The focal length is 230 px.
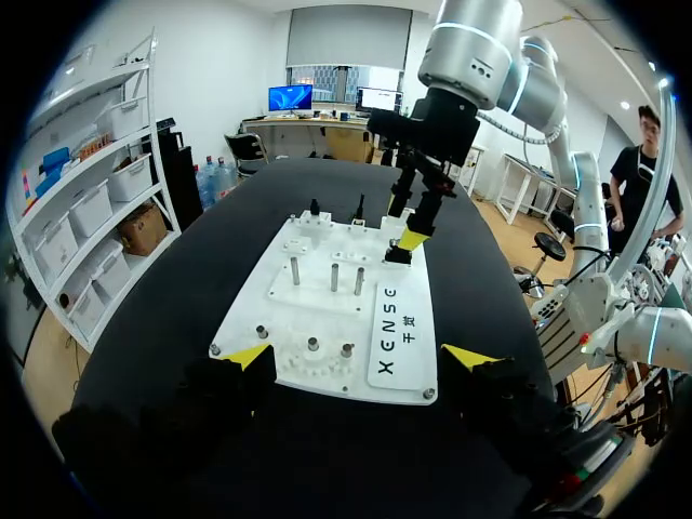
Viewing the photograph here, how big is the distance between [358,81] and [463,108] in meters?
3.75

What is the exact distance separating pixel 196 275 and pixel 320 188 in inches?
15.14

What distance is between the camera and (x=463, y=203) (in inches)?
24.29

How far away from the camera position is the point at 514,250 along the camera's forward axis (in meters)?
2.02

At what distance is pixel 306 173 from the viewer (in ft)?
2.19

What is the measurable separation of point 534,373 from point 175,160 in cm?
200.6

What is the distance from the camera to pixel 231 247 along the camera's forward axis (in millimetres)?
354

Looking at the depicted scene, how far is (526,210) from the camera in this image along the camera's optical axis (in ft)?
9.62

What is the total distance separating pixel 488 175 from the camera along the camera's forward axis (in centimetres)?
281.4

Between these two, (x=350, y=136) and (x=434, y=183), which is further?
(x=350, y=136)

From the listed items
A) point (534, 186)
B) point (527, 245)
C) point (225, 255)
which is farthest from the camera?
point (534, 186)

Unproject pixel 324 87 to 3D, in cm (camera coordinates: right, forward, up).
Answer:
(-51.0, 283.9, 287.1)

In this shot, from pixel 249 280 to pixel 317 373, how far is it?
0.546ft

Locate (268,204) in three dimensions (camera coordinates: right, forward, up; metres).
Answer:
(-0.200, 0.481, 0.136)

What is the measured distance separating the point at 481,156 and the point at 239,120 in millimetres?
3136

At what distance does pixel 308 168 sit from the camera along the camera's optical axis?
709 millimetres

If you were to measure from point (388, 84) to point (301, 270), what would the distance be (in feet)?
12.22

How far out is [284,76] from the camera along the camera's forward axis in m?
2.63

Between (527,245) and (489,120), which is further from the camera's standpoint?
(527,245)

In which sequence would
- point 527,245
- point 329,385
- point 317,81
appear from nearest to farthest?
point 329,385
point 527,245
point 317,81

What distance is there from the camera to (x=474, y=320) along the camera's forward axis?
280 mm

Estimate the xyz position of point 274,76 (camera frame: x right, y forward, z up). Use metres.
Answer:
(-1.250, 2.401, 2.858)

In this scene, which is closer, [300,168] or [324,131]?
[300,168]
